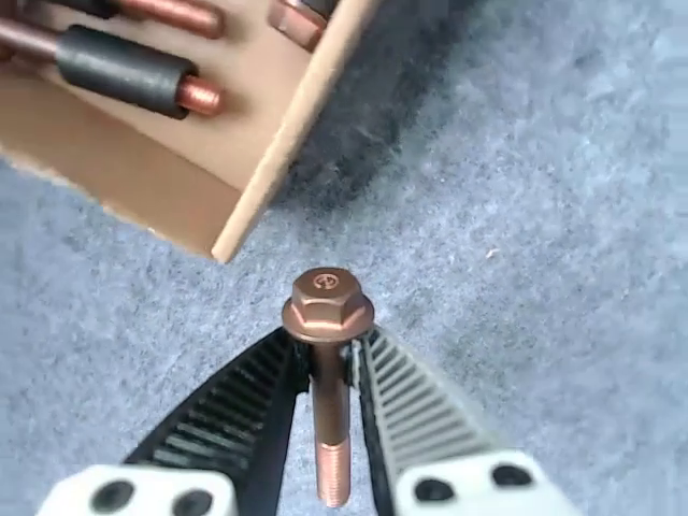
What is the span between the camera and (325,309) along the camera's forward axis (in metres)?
0.110

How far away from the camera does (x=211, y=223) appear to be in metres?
0.134

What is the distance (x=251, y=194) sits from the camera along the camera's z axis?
4.37 inches

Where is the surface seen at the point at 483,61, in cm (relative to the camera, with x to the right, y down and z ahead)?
(4.1, -5.8, 14.4)

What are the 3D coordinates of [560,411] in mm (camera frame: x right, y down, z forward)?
(84, 59, 188)

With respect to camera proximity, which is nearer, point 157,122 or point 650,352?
point 157,122

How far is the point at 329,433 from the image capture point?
0.132 meters

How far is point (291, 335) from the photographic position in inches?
4.48

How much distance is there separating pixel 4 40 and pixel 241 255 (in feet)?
0.303

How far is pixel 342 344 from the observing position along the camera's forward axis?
0.372 ft

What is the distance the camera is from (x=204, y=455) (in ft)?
0.273

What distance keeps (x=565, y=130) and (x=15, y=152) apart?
0.492 feet

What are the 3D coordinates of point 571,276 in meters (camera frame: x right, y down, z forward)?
(0.078, 0.007, 0.168)

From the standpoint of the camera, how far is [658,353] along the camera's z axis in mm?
176

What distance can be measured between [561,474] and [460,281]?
0.098 metres

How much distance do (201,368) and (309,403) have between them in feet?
0.148

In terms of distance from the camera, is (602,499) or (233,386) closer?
(233,386)

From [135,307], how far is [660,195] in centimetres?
18.7

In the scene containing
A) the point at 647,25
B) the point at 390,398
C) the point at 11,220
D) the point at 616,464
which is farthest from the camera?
the point at 616,464

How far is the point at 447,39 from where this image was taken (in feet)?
0.466

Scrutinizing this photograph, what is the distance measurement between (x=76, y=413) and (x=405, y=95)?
186mm

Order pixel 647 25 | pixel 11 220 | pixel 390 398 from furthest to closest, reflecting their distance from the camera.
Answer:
pixel 11 220 > pixel 647 25 > pixel 390 398

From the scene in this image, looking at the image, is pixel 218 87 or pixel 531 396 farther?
pixel 531 396
